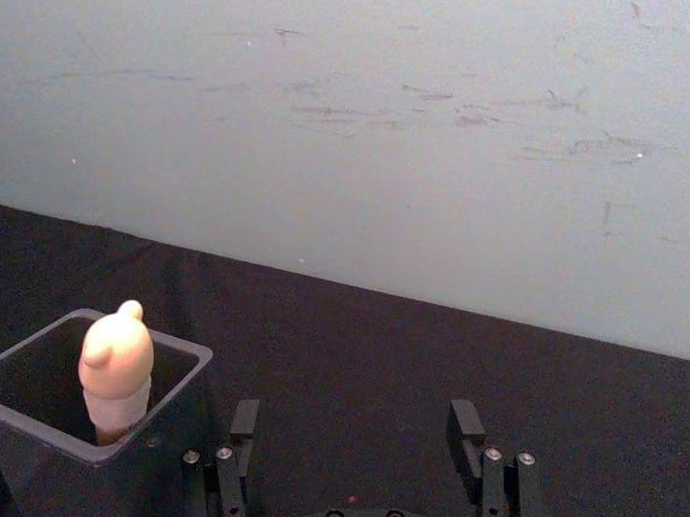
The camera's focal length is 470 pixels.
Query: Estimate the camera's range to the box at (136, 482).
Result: 0.132 metres
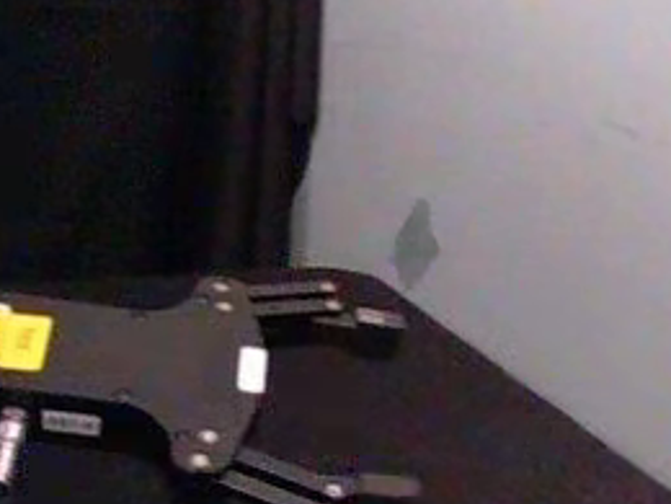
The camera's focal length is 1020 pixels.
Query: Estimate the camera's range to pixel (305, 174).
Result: 1.000 metres
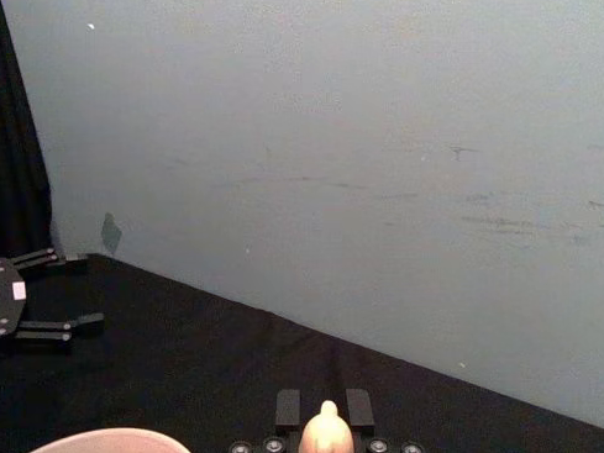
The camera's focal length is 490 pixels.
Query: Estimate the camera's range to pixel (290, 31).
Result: 0.500 metres
